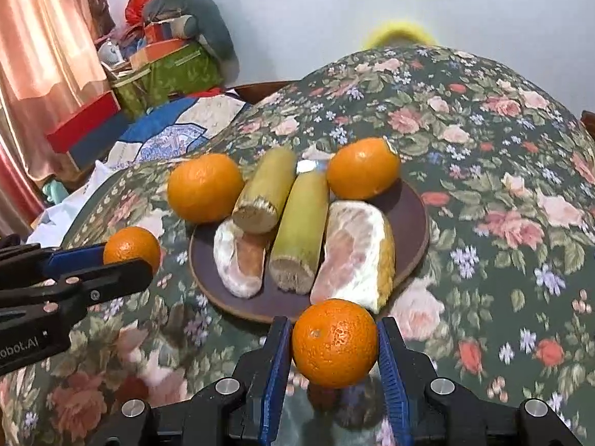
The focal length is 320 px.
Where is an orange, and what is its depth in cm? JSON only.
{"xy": [335, 332], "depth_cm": 10.5}
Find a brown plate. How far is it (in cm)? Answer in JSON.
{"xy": [401, 203], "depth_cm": 25.7}
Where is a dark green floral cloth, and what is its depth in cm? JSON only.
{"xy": [529, 295], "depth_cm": 19.4}
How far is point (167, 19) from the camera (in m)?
1.145
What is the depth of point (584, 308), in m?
0.182
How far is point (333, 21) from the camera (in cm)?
116.1
